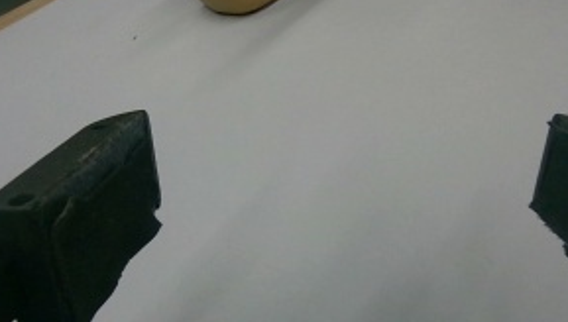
Operator: How far into the scene is pixel (126, 205), counting from the camera?
Robot: Around 8.8 centimeters.
Operator: Could you check if pixel (57, 101) is closer to the camera than 54 centimeters?
Robot: yes
Operator: Looking at this photo, is pixel (252, 238) or pixel (333, 71) farther from where the picture was taken?
Robot: Farther: pixel (333, 71)
Operator: Can you see whether pixel (219, 120) or pixel (464, 193) is farther from the camera?
Robot: pixel (219, 120)
Operator: What is the depth value of pixel (325, 321)?
Robot: It's about 13.9 centimeters away.
Operator: Please determine how far apart pixel (219, 120) and pixel (126, 205) are.
Robot: Around 13.9 centimeters, point to point.
